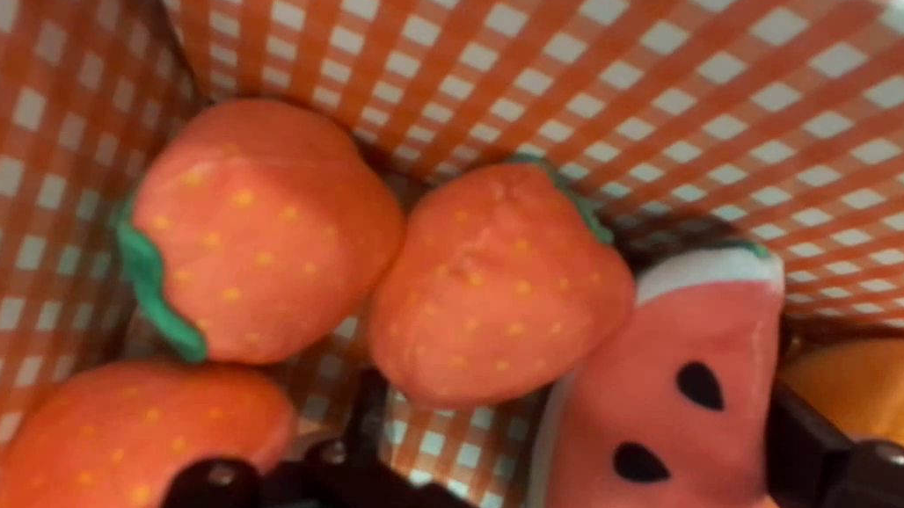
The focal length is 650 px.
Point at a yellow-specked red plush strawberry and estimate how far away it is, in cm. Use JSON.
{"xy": [500, 286], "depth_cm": 13.1}
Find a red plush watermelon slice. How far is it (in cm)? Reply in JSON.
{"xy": [653, 402], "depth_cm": 13.7}
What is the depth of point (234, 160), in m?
0.123
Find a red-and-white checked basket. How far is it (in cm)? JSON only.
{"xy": [749, 123], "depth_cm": 11.0}
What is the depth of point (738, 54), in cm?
9.7
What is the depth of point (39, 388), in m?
0.139
